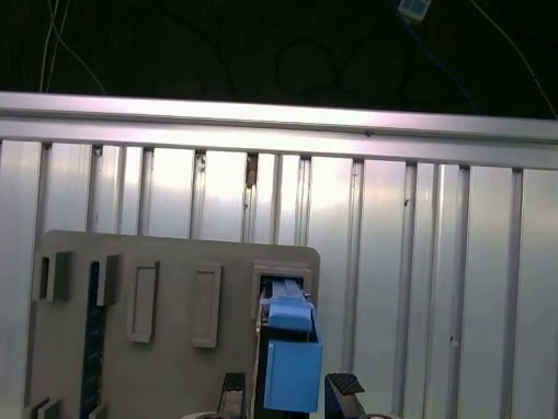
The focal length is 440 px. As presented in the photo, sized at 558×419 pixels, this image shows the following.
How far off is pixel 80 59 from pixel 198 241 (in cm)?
107.8

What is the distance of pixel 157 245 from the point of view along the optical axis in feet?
1.038

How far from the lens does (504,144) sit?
335 millimetres

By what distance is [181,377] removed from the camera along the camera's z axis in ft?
1.016

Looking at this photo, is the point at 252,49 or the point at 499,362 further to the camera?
the point at 252,49

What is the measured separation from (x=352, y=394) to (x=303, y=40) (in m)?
1.158

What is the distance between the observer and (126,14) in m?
1.184

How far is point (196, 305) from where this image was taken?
307 mm

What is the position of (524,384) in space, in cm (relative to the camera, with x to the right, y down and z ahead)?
(18.3, 13.0, 32.4)

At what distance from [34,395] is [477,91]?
47.70 inches

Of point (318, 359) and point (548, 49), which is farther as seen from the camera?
point (548, 49)

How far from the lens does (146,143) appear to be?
12.98 inches

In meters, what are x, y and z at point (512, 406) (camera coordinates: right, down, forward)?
(0.173, 0.146, 0.322)

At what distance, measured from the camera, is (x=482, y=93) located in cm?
118.3

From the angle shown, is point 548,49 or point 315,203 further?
point 548,49

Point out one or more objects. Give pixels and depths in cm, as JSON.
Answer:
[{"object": "disk", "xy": [288, 323], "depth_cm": 16.6}, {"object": "slatted metal worktop", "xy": [457, 284], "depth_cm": 32.9}]

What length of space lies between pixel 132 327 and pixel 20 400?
111 millimetres

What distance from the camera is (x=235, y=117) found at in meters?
0.331
